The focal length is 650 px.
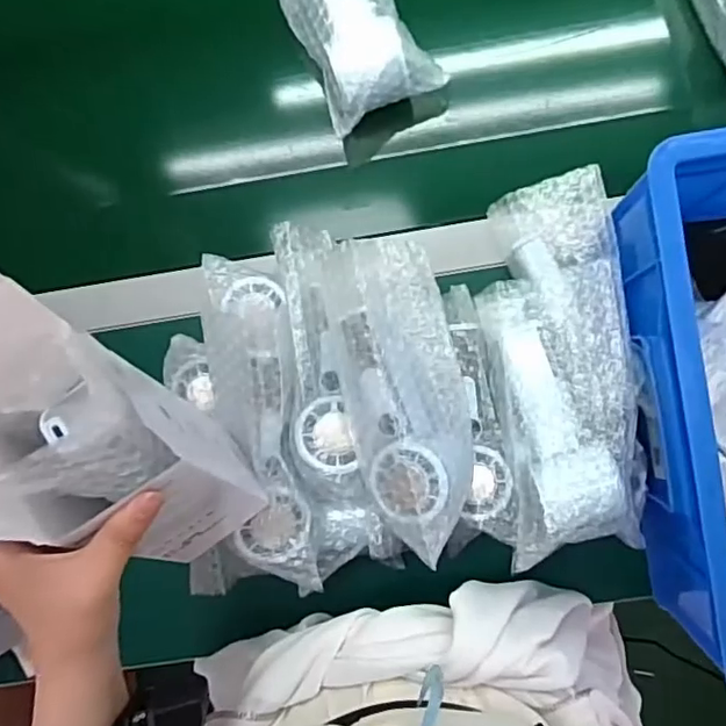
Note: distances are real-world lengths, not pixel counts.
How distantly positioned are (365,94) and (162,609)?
446mm

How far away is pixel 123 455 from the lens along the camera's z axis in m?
0.293

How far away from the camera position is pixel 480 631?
40.0 cm

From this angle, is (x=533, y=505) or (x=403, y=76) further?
(x=403, y=76)

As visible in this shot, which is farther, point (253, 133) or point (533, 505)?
point (253, 133)

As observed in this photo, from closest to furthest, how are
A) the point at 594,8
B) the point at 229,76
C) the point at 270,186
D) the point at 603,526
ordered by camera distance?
the point at 603,526
the point at 594,8
the point at 229,76
the point at 270,186

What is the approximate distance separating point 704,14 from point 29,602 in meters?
0.635

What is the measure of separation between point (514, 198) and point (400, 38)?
6.10 inches

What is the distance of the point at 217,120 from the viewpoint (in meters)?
1.109

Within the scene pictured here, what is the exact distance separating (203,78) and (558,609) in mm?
926

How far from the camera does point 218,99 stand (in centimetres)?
106.1

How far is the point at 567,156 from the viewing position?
1057mm

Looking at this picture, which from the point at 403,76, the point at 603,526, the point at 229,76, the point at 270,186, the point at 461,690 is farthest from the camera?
the point at 270,186

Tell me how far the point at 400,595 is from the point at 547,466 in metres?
0.201

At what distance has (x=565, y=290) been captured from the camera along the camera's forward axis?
480 mm

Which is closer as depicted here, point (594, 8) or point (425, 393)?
point (425, 393)

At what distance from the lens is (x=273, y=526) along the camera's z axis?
1.506 ft

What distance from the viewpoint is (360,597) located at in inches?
21.78

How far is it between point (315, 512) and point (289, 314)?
0.483 ft

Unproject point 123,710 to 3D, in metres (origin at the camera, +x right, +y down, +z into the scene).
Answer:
(-0.130, 0.191, 0.355)

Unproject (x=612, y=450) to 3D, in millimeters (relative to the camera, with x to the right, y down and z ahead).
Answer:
(171, 60, 429)

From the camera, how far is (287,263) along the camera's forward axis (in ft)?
1.547

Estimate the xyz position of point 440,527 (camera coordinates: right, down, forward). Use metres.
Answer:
(0.052, 0.108, 0.415)
